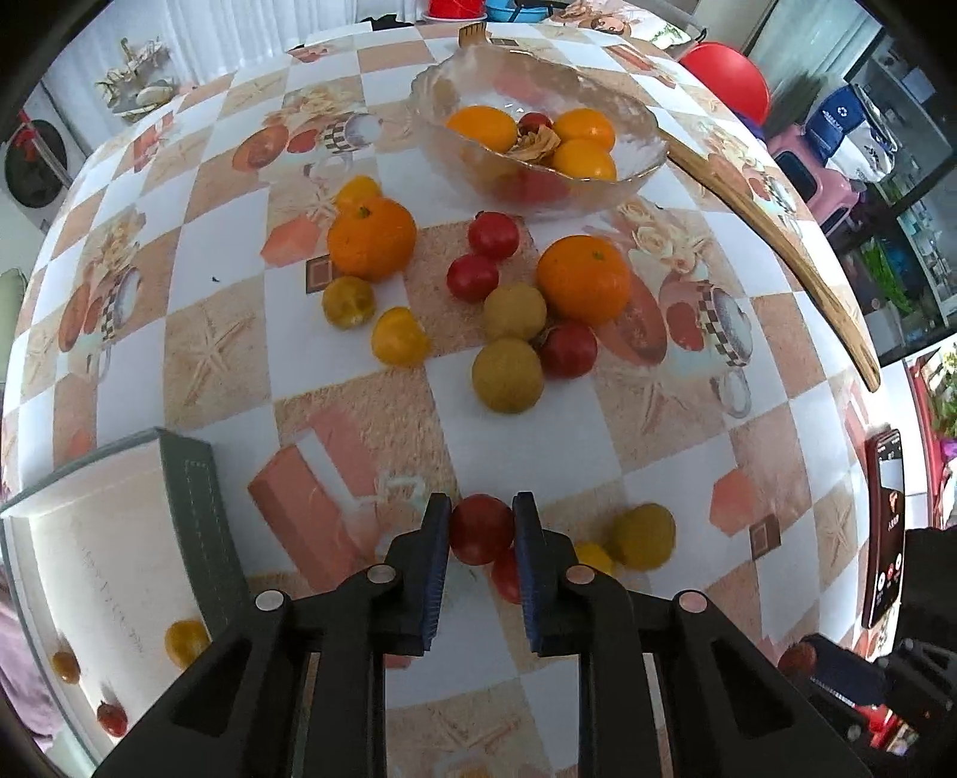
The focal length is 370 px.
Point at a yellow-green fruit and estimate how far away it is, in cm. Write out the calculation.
Location: (506, 368)
Edge pixels: (495, 341), (519, 412)
Size in pixels = sqrt((519 - 495)**2 + (412 - 341)**2) = 75 px
Real size ~ 2.6 cm
Depth = focal length * real size / size in pixels = 370 * 2.6 / 75 = 12.8 cm
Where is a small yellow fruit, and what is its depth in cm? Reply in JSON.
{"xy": [347, 298], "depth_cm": 12.7}
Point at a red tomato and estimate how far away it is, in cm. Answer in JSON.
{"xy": [483, 522], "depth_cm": 11.2}
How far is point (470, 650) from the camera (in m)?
0.119
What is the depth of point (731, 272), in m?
0.176
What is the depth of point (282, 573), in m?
0.118
